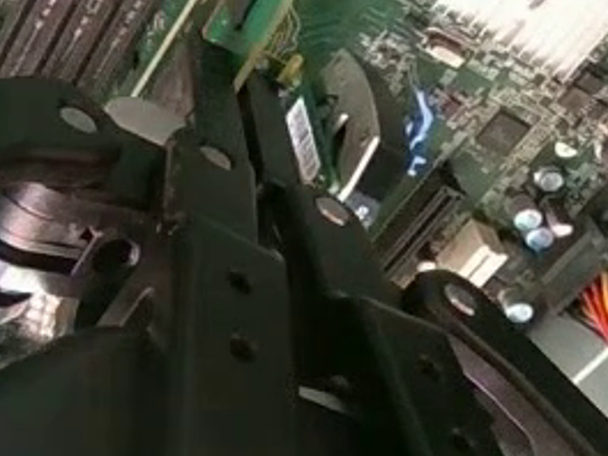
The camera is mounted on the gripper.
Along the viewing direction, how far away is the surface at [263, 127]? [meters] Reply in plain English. The picture puts the surface at [263, 127] at a depth of 0.15 meters.
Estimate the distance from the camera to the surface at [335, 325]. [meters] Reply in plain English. From where the picture was taken, the surface at [335, 325] is about 0.11 meters away.
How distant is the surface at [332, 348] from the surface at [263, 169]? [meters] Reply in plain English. Going straight from the surface at [263, 169] to the surface at [332, 348] covers 0.04 meters.
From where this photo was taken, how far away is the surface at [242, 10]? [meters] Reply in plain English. The distance between the lens and the surface at [242, 10] is 0.17 meters.
